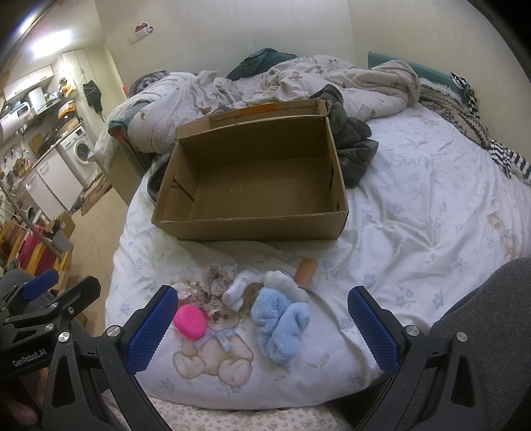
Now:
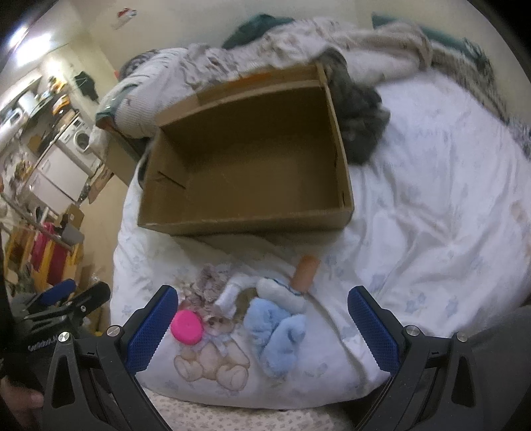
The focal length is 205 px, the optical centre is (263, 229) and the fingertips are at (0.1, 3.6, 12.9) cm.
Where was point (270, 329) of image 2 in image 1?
[277, 316]
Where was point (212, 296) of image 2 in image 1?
[220, 291]
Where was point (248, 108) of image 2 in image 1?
[259, 132]
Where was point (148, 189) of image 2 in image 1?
[164, 192]
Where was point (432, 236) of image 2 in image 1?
[415, 242]
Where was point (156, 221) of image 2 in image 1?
[171, 219]
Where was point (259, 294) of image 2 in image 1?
[266, 285]
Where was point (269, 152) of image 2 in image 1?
[272, 172]
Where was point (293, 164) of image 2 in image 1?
[293, 181]
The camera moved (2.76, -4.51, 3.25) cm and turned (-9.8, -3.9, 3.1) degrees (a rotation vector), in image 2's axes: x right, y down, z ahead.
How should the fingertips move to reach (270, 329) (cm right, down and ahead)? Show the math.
In image 1: (277, 316)
Lens distortion: small
With the camera's turn undone = (277, 316) rotated by (9.8, 3.9, -3.1) degrees = (294, 276)
Disparity in y = 276 - 329 = -53 px
Pixels from centre = 276 - 229 = 47 px
Depth = (focal length × move down - pixels from centre × move ahead) / disparity = (205 × (-4.51) - 47 × 3.25) / (-53) = (-924.55 - 152.75) / (-53) = -1077.3 / (-53) = 20.3 cm
Right of the camera ≈ 0.7 cm
Down from the camera ≈ 10.8 cm
From the fingertips = (right, down, depth) - fingertips = (0.7, 10.8, 20.3) - (0.1, 3.6, 12.9) = (0.6, 7.2, 7.4) cm
Between the fingers? no
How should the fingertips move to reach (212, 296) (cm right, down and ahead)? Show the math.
In image 1: (220, 291)
Lens distortion: small
With the camera's turn undone = (220, 291) rotated by (9.8, 3.9, -3.1) degrees = (238, 256)
Disparity in y = 256 - 296 = -40 px
Pixels from centre = 256 - 229 = 27 px
Depth = (focal length × move down - pixels from centre × move ahead) / disparity = (205 × (-4.51) - 27 × 3.25) / (-40) = (-924.55 - 87.75) / (-40) = -1012.3 / (-40) = 25.3 cm
Right of the camera ≈ -6.7 cm
Down from the camera ≈ 8.7 cm
From the fingertips = (right, down, depth) - fingertips = (-6.7, 8.7, 25.3) - (0.1, 3.6, 12.9) = (-6.8, 5.1, 12.4) cm
Between the fingers? no
